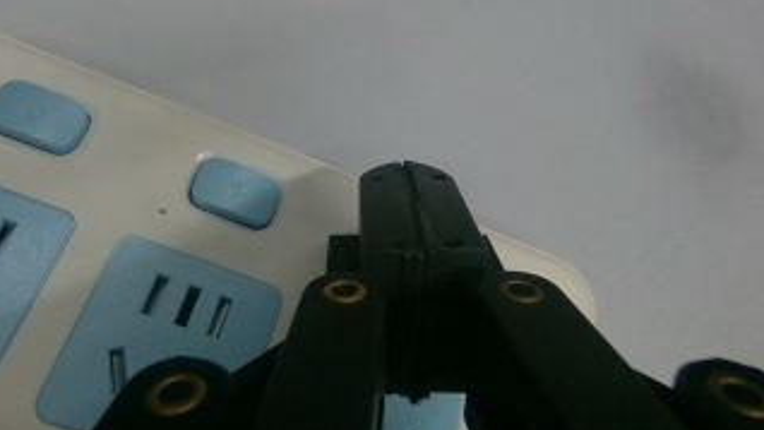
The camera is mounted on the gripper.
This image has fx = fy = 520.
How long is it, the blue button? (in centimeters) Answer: Roughly 1.9 cm
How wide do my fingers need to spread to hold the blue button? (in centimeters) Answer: Roughly 1.1 cm
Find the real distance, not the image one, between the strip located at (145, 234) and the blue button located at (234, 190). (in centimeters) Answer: Roughly 2.0 cm
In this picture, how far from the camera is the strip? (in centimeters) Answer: Roughly 10.3 cm
